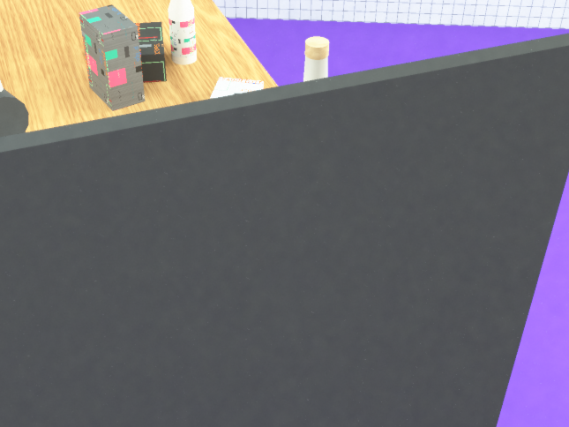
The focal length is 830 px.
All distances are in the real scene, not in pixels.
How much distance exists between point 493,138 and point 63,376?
44.2cm

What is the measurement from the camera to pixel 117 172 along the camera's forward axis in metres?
0.63

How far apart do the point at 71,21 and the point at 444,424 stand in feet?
3.90

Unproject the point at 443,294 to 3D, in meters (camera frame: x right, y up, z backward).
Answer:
(0.166, -0.084, -0.870)

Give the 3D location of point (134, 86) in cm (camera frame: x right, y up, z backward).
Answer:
(-26.7, 22.5, -148.5)

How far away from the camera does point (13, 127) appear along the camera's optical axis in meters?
1.26

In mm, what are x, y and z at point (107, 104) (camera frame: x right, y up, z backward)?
(-319, 196, -1499)

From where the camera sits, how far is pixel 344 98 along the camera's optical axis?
67.1 cm

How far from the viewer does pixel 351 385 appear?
90.6 cm

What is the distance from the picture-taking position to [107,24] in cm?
142.4

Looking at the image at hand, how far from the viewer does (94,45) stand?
1.45m

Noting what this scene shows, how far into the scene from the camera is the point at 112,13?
4.780 feet

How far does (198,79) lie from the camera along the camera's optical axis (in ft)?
5.18

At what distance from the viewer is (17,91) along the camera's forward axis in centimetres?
153.7

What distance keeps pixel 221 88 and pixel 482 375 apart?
2.428 feet
